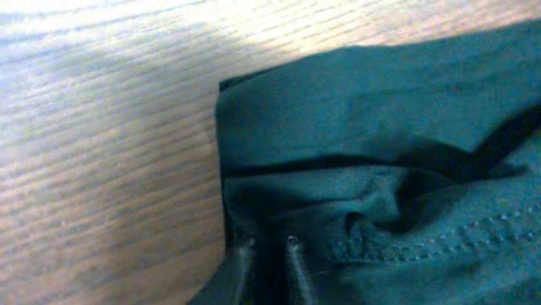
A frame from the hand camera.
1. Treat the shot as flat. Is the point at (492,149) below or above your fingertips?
Above
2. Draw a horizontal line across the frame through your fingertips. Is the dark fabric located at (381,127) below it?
No
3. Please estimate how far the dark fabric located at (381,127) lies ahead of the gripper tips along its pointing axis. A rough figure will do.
Approx. 5 centimeters
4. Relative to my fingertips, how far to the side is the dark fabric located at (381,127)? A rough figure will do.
Right by 5 centimeters
